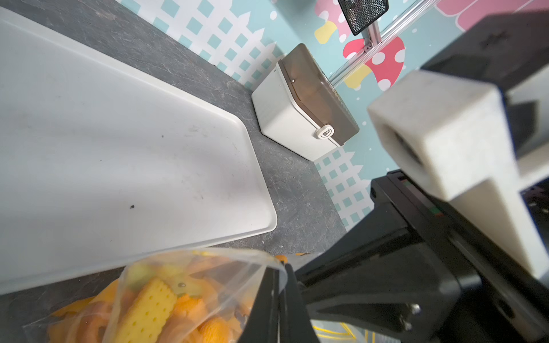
Need depth of the ziploc bag from the camera.
[a] 14 cm
[b] 25 cm
[c] 8 cm
[a]
What is the true length of the brown lid, not its size in pixels?
[a] 33 cm
[b] 136 cm
[c] 67 cm
[a]
Is the brown lid's width under 6 cm?
[a] No
[b] Yes
[a]
